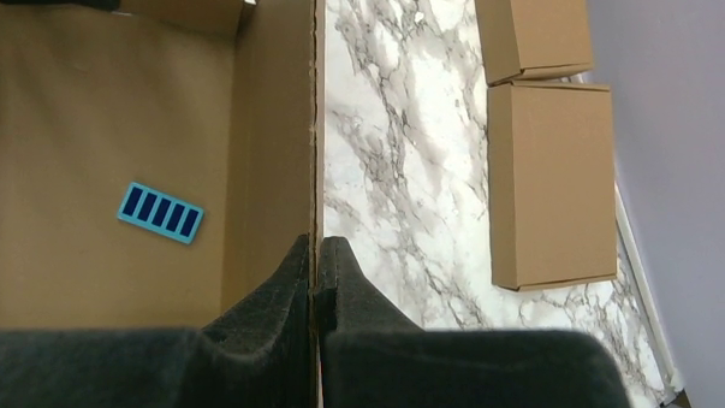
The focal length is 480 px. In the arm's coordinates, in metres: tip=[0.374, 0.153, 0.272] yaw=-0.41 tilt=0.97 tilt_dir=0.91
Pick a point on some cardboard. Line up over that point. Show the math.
Cardboard: at (180, 93)
Going straight down, the gripper lands at: (227, 221)
Error right in the image: about -0.033 m
Error up in the image: about 0.099 m
Image right, in the arm's axes = (cos(yaw), sin(yaw)) = (cos(-0.41), sin(-0.41)) = (0.917, -0.399)
Image up, in the arm's axes = (-sin(yaw), cos(yaw)) = (0.399, 0.917)
Move = error right * image right + error up * image up = -0.033 * (0.917, -0.399) + 0.099 * (0.399, 0.917) = (0.009, 0.104) m
New position = tip + move = (0.374, 0.153) + (0.009, 0.104) = (0.383, 0.257) m
Distance to move = sqrt(0.009^2 + 0.104^2) = 0.104 m
Lined up to begin with (within 0.02 m)? 0.104 >= 0.02, so no
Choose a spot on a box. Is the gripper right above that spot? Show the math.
Box: at (550, 129)
Going straight down, the gripper lands at: (227, 221)
Error right in the image: about 0.310 m
Error up in the image: about 0.086 m
Image right, in the arm's axes = (cos(yaw), sin(yaw)) = (cos(-0.41), sin(-0.41)) = (0.917, -0.399)
Image up, in the arm's axes = (-sin(yaw), cos(yaw)) = (0.399, 0.917)
Move = error right * image right + error up * image up = 0.310 * (0.917, -0.399) + 0.086 * (0.399, 0.917) = (0.319, -0.045) m
New position = tip + move = (0.374, 0.153) + (0.319, -0.045) = (0.693, 0.108) m
Distance to move = sqrt(0.319^2 + (-0.045)^2) = 0.322 m
Lined up (within 0.02 m)? 0.322 >= 0.02, so no
